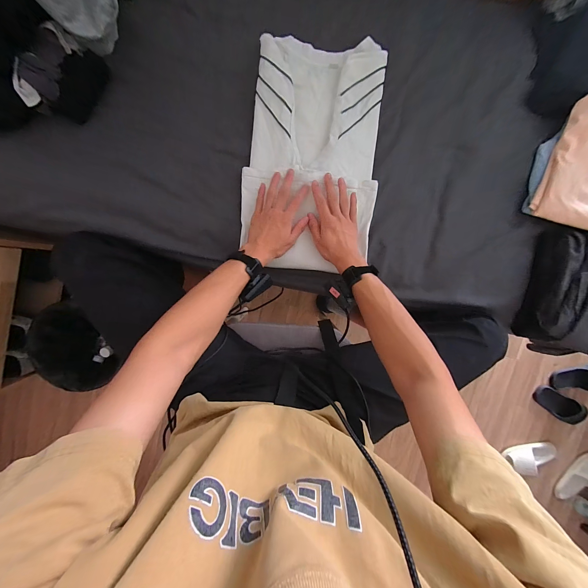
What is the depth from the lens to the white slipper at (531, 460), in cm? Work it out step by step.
Edges: (501, 453), (556, 453)
Real size parallel to the image plane ≈ 24.0 cm
Size in pixels = 556 - 501 = 55 px
Focal length ≈ 260 px
Depth = focal length × real size / size in pixels = 260 × 24.0 / 55 = 113.5 cm
